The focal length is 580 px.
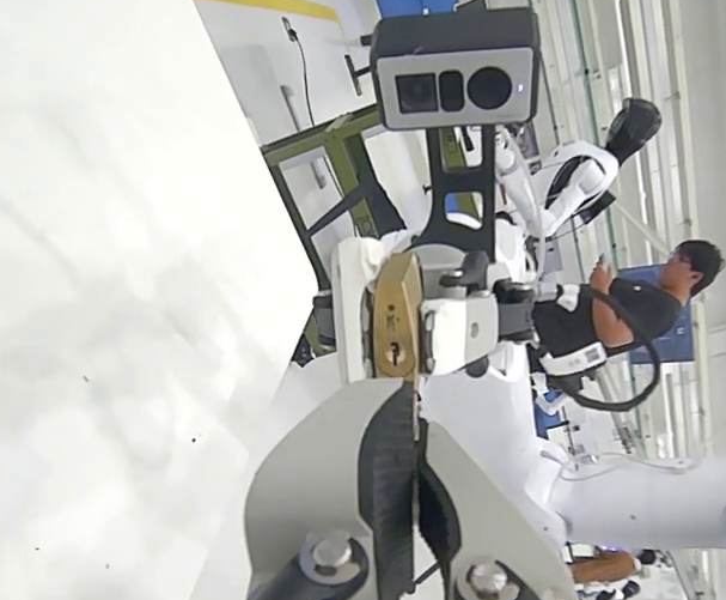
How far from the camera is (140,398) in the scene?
1.210 ft

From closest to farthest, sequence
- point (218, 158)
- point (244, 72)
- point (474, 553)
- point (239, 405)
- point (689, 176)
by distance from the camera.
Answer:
1. point (474, 553)
2. point (239, 405)
3. point (218, 158)
4. point (244, 72)
5. point (689, 176)

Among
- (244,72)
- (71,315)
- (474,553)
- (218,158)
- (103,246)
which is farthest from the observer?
(244,72)

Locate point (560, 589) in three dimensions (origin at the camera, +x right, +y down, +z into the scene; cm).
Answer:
(3.0, 4.4, 7.9)

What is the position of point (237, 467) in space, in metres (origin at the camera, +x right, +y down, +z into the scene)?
(-0.098, 0.128, 0.440)

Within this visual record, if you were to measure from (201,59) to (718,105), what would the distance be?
17.987 ft

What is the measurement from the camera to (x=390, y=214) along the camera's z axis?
1.89 m

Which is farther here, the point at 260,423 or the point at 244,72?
the point at 244,72

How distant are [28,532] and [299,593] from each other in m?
0.24

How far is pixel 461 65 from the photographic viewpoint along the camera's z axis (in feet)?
0.79

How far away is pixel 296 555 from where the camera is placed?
0.299 ft

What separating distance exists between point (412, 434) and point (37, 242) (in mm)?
290

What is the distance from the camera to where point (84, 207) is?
387 mm

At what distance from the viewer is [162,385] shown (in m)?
0.39

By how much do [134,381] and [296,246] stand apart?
36.8 centimetres

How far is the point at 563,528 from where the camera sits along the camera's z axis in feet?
1.61

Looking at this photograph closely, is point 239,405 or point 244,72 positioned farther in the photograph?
point 244,72

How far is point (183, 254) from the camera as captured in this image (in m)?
0.48

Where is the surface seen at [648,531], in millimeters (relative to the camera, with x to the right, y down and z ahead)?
(259, 203, 464)

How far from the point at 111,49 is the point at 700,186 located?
18.683 ft

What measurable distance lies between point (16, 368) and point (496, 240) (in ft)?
0.82

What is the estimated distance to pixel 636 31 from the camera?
5066 millimetres
